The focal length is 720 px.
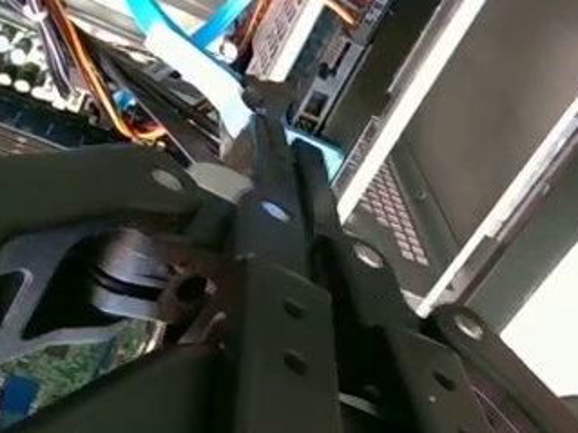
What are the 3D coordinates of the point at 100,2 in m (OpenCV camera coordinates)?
(-0.093, -0.105, 0.345)

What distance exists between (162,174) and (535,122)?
188mm

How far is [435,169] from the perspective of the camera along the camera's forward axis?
0.328m

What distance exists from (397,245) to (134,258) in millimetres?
187

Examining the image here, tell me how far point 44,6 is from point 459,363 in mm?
235

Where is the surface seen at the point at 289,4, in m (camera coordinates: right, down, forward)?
(0.000, -0.073, 0.246)

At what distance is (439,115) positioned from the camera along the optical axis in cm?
34.2

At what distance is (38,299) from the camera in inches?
3.83

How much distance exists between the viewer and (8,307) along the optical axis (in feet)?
0.299

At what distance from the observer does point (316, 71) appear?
21.7 centimetres

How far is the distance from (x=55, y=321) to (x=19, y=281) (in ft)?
0.042

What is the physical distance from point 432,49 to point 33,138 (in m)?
0.207

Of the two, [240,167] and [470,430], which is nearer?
[470,430]

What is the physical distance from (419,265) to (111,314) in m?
0.185

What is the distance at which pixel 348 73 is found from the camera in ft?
0.711

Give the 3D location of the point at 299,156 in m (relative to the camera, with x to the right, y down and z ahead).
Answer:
(0.002, -0.013, 0.152)

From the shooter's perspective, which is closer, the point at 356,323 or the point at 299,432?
the point at 299,432

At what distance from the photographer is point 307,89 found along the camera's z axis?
0.715 feet

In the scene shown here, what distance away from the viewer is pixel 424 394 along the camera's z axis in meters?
0.090

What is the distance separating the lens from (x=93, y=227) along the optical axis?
9.7cm

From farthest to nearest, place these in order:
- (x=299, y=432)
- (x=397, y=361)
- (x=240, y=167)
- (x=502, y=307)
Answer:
(x=502, y=307), (x=240, y=167), (x=397, y=361), (x=299, y=432)

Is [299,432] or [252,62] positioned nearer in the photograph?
[299,432]

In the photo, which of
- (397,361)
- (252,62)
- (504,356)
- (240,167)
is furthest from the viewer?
(252,62)
